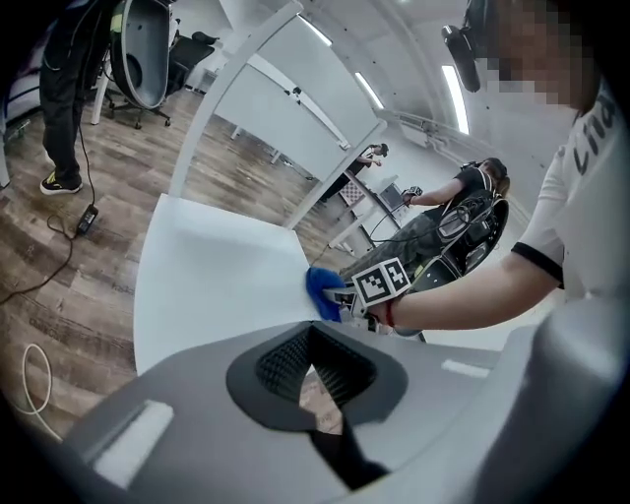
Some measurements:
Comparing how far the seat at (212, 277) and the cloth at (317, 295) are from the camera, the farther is the cloth.
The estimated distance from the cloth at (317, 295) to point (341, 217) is 110.0 inches.
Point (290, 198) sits 73.7 inches from the camera.
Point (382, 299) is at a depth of 9.3 inches.
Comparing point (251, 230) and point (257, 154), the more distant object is point (257, 154).
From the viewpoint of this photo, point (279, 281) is 13.3 inches away.
